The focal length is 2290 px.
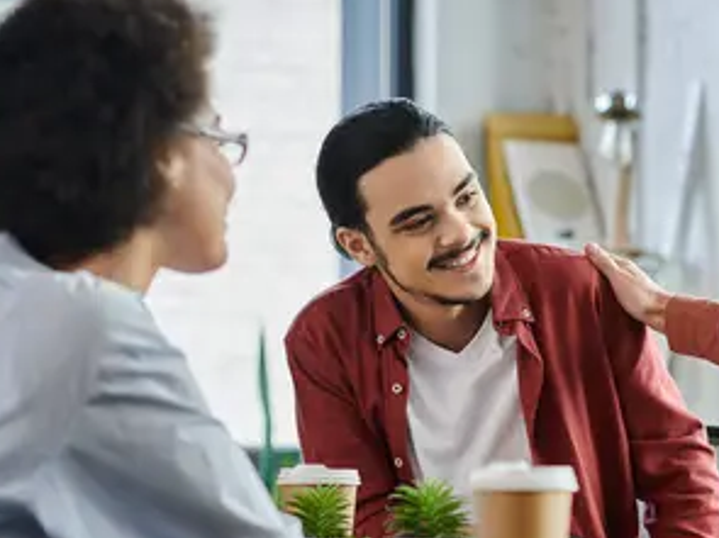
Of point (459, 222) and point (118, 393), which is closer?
point (118, 393)

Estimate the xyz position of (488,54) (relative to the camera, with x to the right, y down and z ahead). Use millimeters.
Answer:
(347, -576, 6145)

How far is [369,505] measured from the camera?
279cm

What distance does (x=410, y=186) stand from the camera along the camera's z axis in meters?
2.81

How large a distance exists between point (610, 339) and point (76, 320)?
1.19 metres

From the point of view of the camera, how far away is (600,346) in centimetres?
287

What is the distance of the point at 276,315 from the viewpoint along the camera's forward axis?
602 centimetres

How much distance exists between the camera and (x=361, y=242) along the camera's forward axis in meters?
2.88

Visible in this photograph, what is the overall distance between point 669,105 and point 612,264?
2.99 metres

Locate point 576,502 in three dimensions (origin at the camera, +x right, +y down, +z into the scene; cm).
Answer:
(27, 29, 280)

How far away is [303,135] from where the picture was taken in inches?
242

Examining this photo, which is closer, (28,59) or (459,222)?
(28,59)

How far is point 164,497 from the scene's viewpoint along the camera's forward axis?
5.95ft

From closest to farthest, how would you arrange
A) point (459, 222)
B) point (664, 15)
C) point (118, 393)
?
point (118, 393) < point (459, 222) < point (664, 15)

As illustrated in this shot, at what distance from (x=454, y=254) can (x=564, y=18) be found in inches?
141

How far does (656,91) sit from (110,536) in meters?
4.22

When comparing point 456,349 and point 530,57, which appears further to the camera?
point 530,57

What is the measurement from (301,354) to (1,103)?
1.04 m

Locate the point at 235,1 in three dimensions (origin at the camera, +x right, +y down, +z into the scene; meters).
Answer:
(-0.33, -0.71, 6.09)

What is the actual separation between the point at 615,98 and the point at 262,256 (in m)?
1.06

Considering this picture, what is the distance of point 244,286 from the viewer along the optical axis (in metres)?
6.00

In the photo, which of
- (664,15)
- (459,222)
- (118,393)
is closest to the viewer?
(118,393)

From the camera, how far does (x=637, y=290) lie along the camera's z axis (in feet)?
9.35
